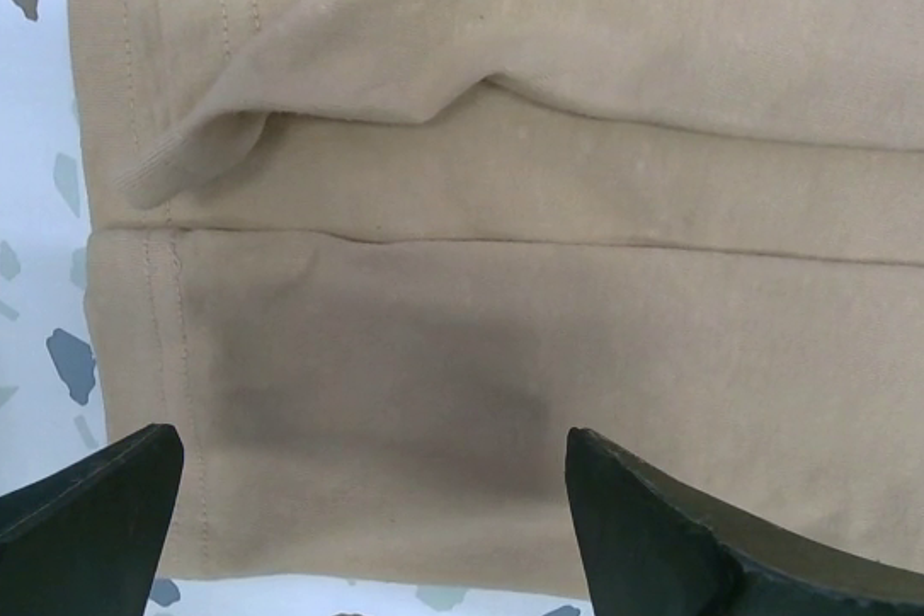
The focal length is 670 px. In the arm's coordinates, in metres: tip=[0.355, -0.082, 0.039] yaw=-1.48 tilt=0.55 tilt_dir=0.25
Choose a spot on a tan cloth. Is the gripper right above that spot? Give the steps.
Tan cloth: at (594, 172)
Spot straight below the gripper: (384, 394)
Gap right in the picture ≈ 0.048 m
Gap up in the picture ≈ 0.058 m
Picture right, in the arm's axes = (cos(yaw), sin(yaw)) = (cos(-1.48), sin(-1.48)) = (0.091, -0.996)
Picture up, in the arm's axes = (-sin(yaw), cos(yaw)) = (0.996, 0.091)
Move = gap right · picture right + gap up · picture up = 0.048 · (0.091, -0.996) + 0.058 · (0.996, 0.091) = (0.062, -0.043) m
New position = tip + move = (0.355, -0.082) + (0.062, -0.043) = (0.417, -0.125) m
Length of the move = √(0.062² + (-0.043)²) = 0.075 m
Lined up (within 0.02 m)? 0.075 ≥ 0.02, so no
